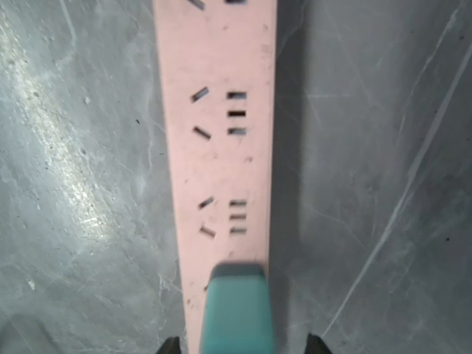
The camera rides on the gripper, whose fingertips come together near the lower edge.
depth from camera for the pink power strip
It's roughly 4.0 in from the lens.
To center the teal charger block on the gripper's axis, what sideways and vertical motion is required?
Translate 0.0 in to the left and 0.2 in up.
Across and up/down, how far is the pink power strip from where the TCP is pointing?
0.3 in to the left and 2.8 in up.
